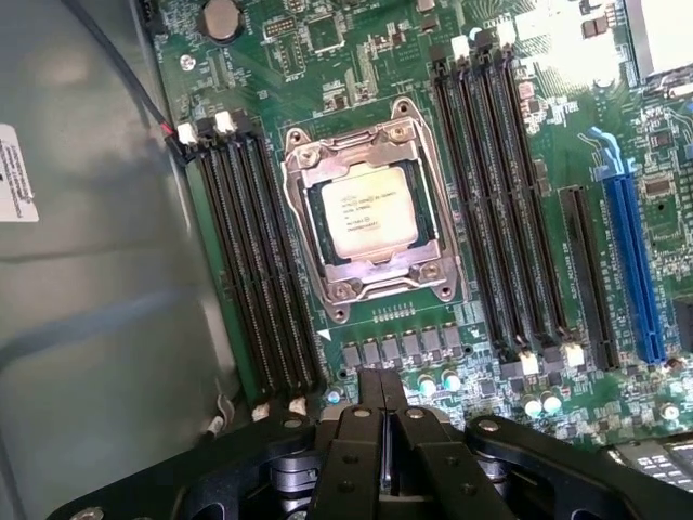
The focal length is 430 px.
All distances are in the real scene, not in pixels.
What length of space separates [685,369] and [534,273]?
0.289 ft

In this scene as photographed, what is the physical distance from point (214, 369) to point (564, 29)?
0.24m

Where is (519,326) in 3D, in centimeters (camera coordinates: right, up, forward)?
(8.5, -3.0, 20.8)

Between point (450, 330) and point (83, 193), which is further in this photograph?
point (450, 330)

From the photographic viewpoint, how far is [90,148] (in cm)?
16.4

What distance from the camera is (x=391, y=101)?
0.690 ft

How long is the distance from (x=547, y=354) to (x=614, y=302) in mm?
47

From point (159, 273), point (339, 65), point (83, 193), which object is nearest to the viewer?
point (83, 193)

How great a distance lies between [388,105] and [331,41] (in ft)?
0.14

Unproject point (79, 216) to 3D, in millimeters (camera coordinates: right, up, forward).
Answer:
(-95, 17, 150)

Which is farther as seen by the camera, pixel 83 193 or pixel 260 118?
pixel 260 118

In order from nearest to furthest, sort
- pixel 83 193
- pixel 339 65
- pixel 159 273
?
pixel 83 193
pixel 159 273
pixel 339 65

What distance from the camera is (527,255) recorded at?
205mm

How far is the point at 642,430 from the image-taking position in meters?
0.21

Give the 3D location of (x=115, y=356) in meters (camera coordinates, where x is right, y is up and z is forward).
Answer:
(-0.084, -0.034, 0.154)

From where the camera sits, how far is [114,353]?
15.4 cm

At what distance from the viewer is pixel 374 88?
21.1cm

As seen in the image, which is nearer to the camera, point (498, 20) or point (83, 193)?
point (83, 193)

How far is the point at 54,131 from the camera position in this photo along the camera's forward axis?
0.15 meters

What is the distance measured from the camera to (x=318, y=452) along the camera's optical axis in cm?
10.3

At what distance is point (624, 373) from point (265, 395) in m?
0.18

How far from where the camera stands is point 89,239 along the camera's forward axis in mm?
152

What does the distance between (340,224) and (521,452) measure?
5.53 inches
